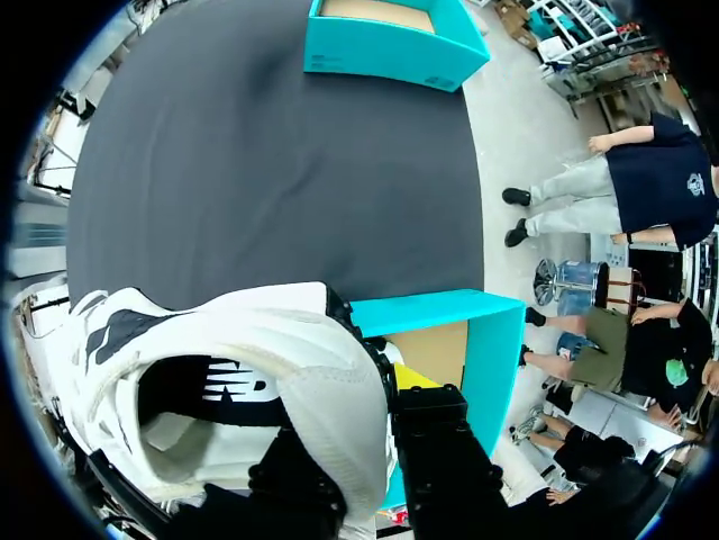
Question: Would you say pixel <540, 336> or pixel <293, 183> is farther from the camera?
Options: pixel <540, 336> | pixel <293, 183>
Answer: pixel <540, 336>

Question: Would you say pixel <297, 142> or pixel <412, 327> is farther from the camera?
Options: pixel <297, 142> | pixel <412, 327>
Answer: pixel <297, 142>

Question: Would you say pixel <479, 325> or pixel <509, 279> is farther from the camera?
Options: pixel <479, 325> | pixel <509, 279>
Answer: pixel <509, 279>

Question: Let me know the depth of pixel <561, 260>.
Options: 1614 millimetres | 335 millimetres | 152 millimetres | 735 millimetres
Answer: 1614 millimetres

